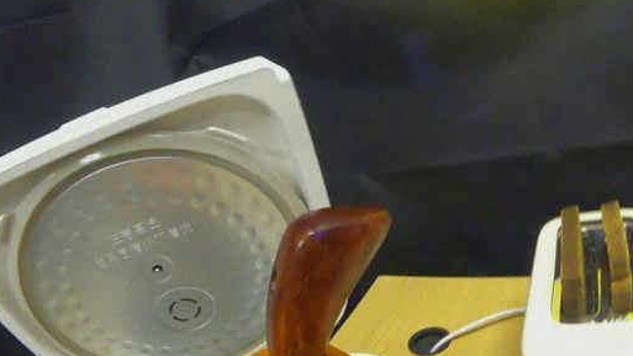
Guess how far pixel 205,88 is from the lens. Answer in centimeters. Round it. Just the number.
20
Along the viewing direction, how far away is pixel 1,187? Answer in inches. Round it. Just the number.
6
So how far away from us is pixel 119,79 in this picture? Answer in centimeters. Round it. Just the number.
77
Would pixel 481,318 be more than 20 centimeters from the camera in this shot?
Yes.
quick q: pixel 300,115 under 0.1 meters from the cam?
No.
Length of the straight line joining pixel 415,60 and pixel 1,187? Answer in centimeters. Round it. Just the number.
59
